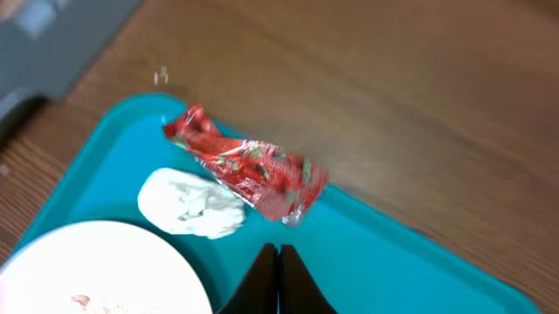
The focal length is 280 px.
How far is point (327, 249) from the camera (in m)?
0.240
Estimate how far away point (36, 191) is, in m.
0.249
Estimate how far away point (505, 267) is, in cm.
24.0
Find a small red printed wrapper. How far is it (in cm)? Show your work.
Location: (249, 167)
Edges: (169, 123), (313, 203)
Size in pixels = sqrt((313 - 169)**2 + (203 - 123)**2) = 165 px
Real size ~ 13.6 cm
Distance from the camera = focal length * real size / size in pixels = 280 * 13.6 / 165 = 23.1 cm
